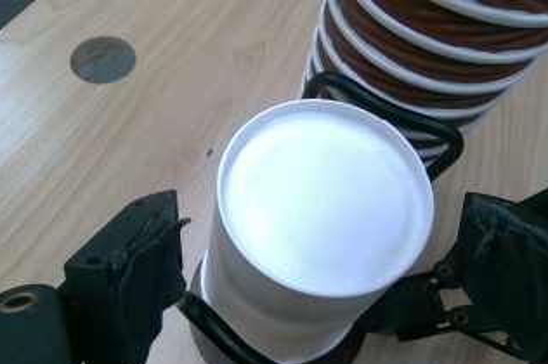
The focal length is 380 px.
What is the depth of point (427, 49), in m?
0.122
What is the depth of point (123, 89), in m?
0.288
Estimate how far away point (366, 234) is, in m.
0.092
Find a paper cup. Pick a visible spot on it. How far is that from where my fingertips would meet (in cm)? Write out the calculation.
Where the fingertips would meet: at (312, 232), depth ≈ 11.4 cm
Paper cup: at (323, 221), depth ≈ 9.2 cm
Forward = object depth - fingertip depth = 9.2 - 11.4 = -2.2 cm
Right of the fingertips ≈ 0.1 cm
Down from the fingertips ≈ -0.4 cm
Total distance = sqrt(forward^2 + right^2 + down^2) = sqrt((-2.2)^2 + 0.1^2 + (-0.4)^2) = 2.2 cm
